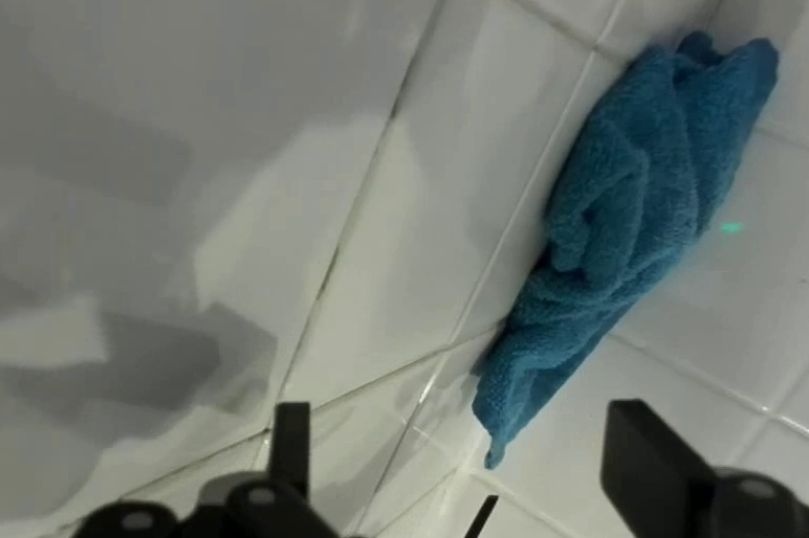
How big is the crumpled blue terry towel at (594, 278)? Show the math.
Physical span ~ 18.8 cm
Endpoints: (515, 438), (713, 43)
Span in pixels = sqrt((713 - 515)**2 + (438 - 43)**2) = 442 px
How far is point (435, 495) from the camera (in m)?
0.424
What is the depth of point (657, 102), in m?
0.278
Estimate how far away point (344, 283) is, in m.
0.178
